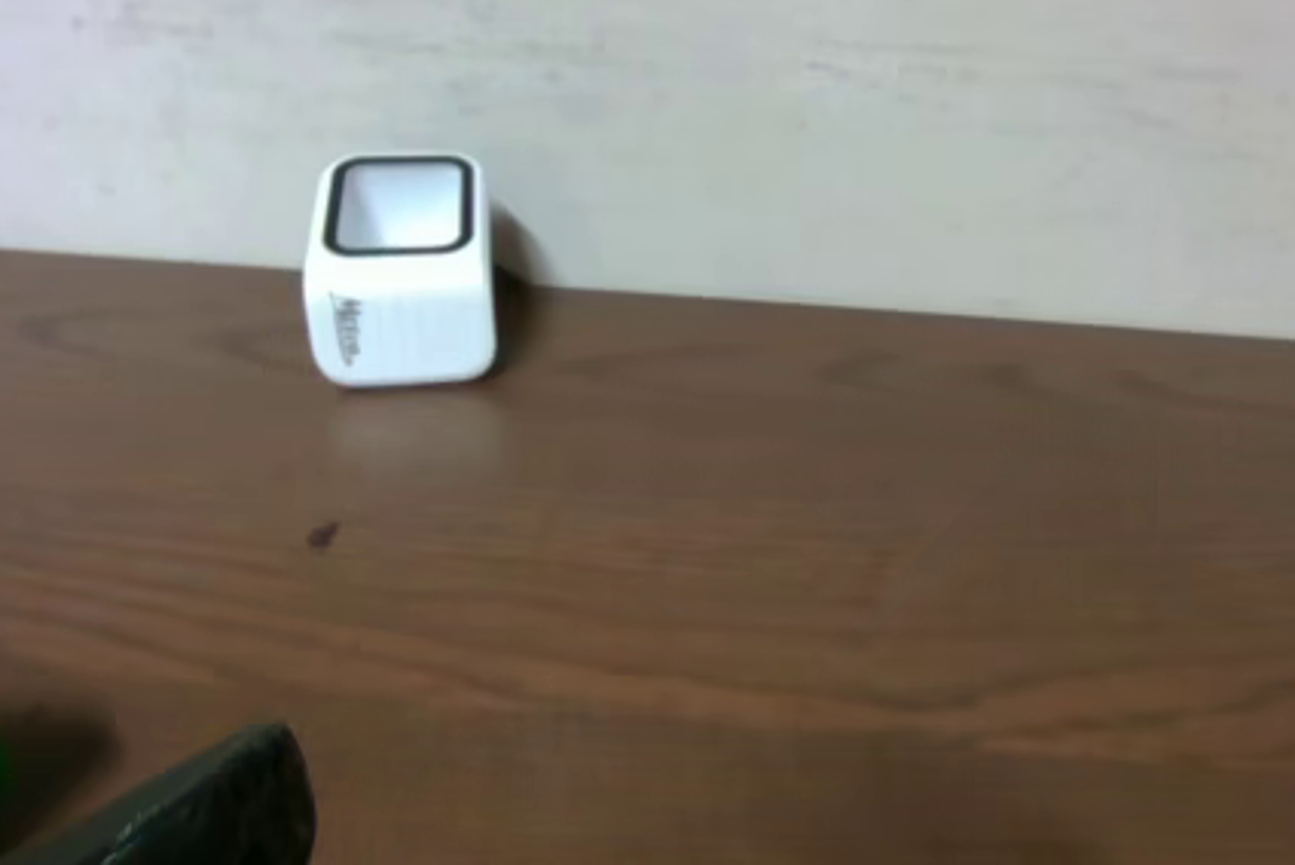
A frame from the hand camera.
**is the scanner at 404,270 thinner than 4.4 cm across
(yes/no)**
No

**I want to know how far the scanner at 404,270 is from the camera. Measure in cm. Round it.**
48 cm

